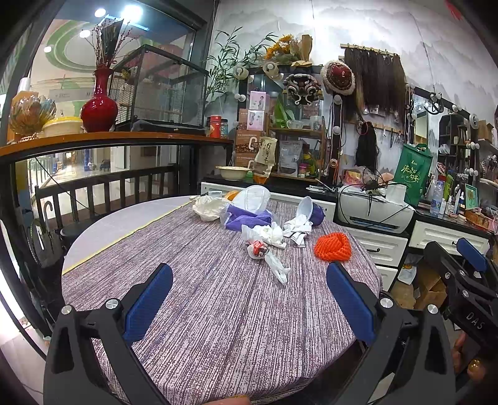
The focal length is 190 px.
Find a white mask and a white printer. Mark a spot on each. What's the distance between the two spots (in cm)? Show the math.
White mask: pixel (252, 198), depth ~ 56.5 cm
White printer: pixel (373, 212), depth ~ 76.6 cm
Offset in the image plane ~ 58.0 cm
Depth offset = 76.6 - 56.5 = 20.1 cm
Total distance = sqrt(offset in the image plane**2 + depth offset**2) = sqrt(58.0**2 + 20.1**2) = 61.4 cm
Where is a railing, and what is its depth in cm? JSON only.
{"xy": [107, 197], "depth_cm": 111.2}
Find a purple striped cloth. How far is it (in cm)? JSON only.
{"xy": [218, 312], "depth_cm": 23.3}
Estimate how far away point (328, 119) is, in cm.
110.0
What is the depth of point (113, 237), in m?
0.387
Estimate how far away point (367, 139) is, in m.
1.005
